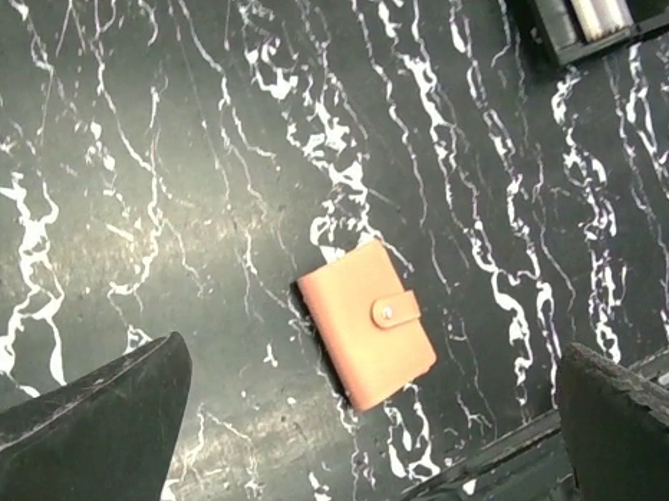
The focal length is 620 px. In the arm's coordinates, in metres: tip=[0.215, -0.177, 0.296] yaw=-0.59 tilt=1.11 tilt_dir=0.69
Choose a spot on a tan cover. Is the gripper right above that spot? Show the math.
Tan cover: pixel (361, 303)
Spot straight below the gripper: (147, 363)
Error right in the picture ~ 0.139 m
Error up in the picture ~ 0.044 m
Picture right, in the arm's axes = (cos(yaw), sin(yaw)) = (cos(-0.59), sin(-0.59)) = (0.831, -0.556)
Picture up, in the arm's axes = (-sin(yaw), cos(yaw)) = (0.556, 0.831)
Move = error right * picture right + error up * picture up = 0.139 * (0.831, -0.556) + 0.044 * (0.556, 0.831) = (0.140, -0.041) m
New position = tip + move = (0.215, -0.177) + (0.140, -0.041) = (0.355, -0.218) m
Length of the move = sqrt(0.140**2 + (-0.041)**2) = 0.146 m
Lined up (within 0.02 m)? 0.146 >= 0.02, so no
